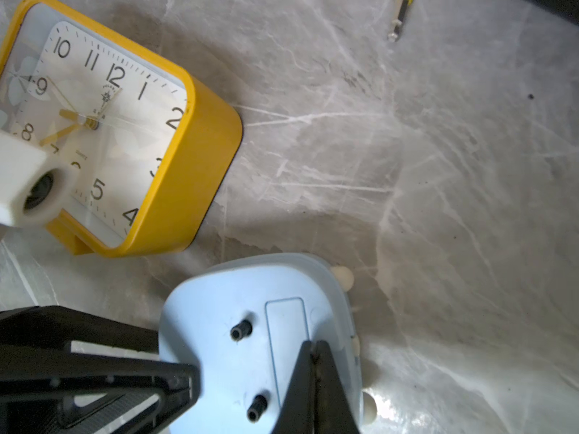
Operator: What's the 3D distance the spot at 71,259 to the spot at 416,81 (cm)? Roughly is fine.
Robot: 26 cm
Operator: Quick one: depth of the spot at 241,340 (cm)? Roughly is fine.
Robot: 11 cm
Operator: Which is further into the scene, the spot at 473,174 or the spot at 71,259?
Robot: The spot at 71,259
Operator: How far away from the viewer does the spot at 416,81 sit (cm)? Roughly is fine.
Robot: 12 cm
